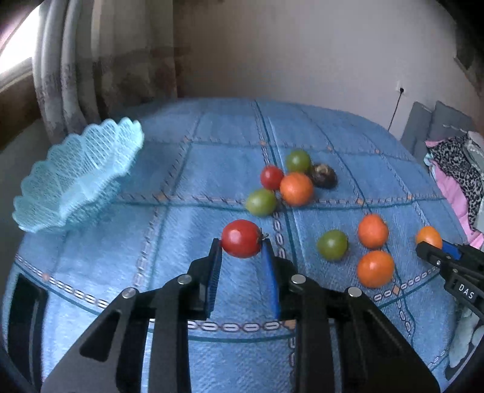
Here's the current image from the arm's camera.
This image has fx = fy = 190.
A tool is carried from the red tomato seen at (241, 236) straight over to the dark brown wrinkled fruit seen at (323, 176). Does it head right or left in the picture? right
After turning the image a quarter turn clockwise, would the red tomato seen at (241, 236) sit above or below the dark brown wrinkled fruit seen at (323, 176)? above
